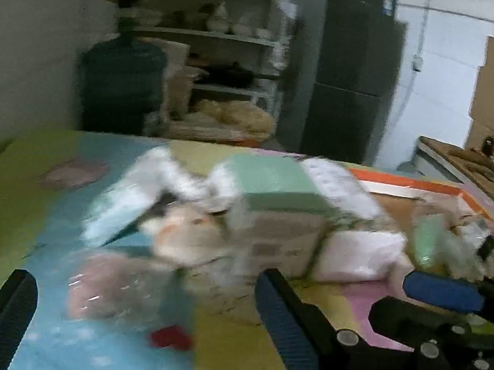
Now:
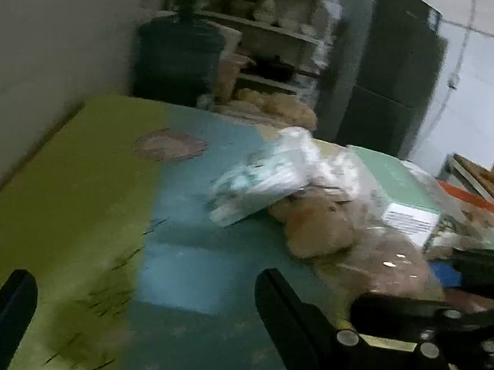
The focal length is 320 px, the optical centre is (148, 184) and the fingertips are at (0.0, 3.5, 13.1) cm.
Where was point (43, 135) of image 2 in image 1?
out of view
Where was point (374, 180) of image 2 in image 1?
[241, 188]
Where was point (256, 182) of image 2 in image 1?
[111, 205]
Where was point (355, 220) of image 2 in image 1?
[232, 229]
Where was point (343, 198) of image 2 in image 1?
[215, 209]
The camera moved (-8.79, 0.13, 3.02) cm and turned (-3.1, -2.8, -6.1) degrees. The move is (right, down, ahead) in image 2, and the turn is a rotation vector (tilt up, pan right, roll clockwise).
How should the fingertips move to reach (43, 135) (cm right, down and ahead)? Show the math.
Match in image 1: out of view, so can't triangulate
Depth by eye ~ 32.7 cm
Right of the camera ~ -11.2 cm
Down from the camera ~ -5.3 cm
From the fingertips = (right, down, depth) - fingertips = (-11.2, -5.3, 32.7) - (0.0, 3.5, 13.1) = (-11.2, -8.8, 19.6) cm
Is that point where the fingertips would close? no
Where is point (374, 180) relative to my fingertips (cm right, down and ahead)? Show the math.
Match in image 1: (241, 188)
Lens distortion: too large to triangulate
Depth by eye ~ 19.4 cm
Right of the camera ~ 16.7 cm
Down from the camera ~ -0.3 cm
From the fingertips = (right, down, depth) - fingertips = (16.7, -0.3, 19.4) - (0.0, 3.5, 13.1) = (16.7, -3.8, 6.3) cm
Is that point where the fingertips would close? no
